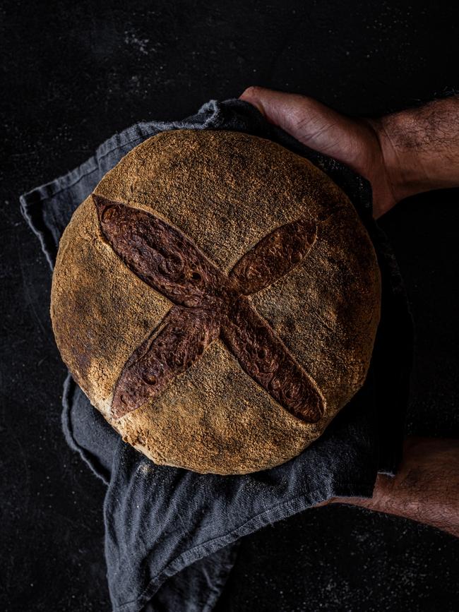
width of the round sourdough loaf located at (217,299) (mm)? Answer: I'd estimate 245 mm.
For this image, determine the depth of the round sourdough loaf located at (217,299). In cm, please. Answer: Around 62.1 cm.
